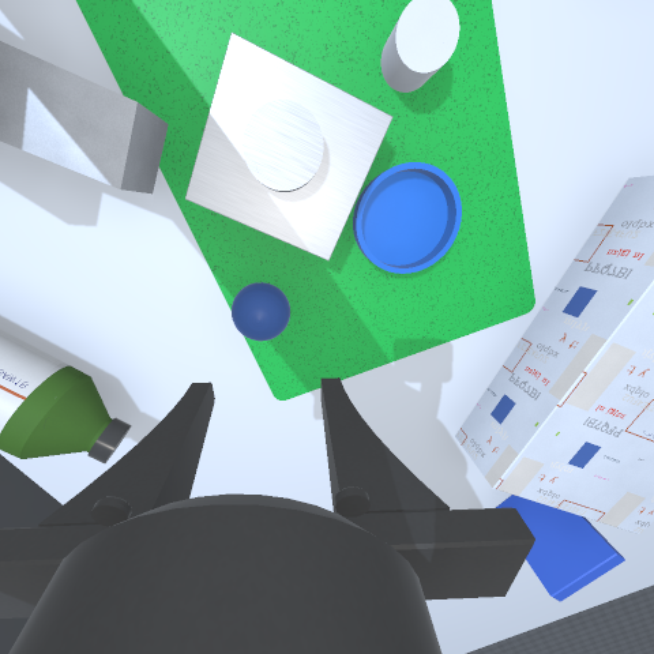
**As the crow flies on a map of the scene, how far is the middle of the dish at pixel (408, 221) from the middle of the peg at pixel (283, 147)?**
8.7 cm

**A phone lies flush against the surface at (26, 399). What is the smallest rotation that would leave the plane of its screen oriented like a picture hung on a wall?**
44 degrees

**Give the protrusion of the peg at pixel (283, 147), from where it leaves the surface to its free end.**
1.2 cm

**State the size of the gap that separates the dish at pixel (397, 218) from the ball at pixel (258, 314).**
5.9 cm

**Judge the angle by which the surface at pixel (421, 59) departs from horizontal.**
0 degrees

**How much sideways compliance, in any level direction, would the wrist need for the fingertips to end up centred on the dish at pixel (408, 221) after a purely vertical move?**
9.5 cm

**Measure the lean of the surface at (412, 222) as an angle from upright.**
90 degrees

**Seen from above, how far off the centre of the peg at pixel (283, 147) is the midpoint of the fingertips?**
8.4 cm

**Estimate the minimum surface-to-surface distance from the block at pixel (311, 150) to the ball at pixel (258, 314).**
3.0 cm

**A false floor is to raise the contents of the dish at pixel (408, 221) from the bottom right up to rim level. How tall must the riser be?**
1.1 cm

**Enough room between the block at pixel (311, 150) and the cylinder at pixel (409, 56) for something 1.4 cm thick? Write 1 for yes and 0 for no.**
1

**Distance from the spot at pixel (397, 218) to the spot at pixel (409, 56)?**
8.3 cm

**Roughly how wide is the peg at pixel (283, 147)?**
4.1 cm

